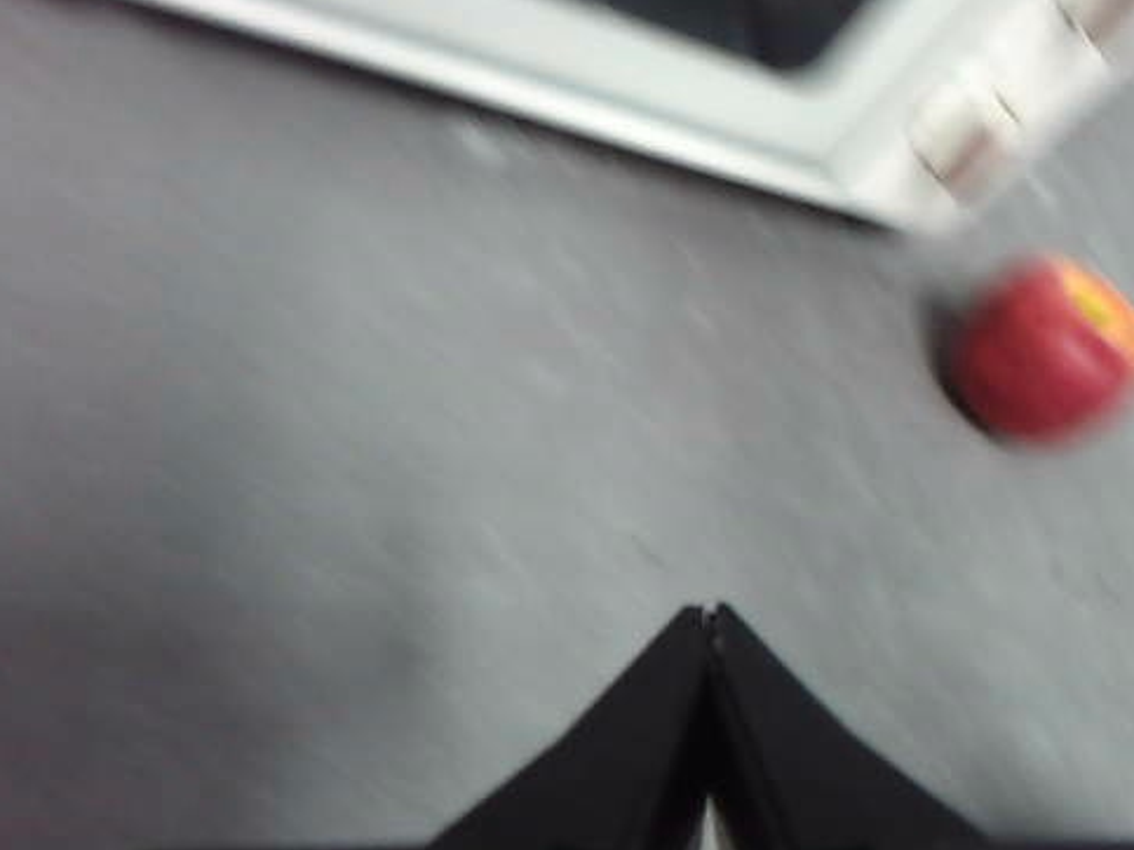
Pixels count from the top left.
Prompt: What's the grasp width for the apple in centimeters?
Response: The physical width of the apple comes out to 7.4 centimetres.

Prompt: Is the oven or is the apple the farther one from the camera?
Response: Of the oven and the apple, the camera is farther from the apple.

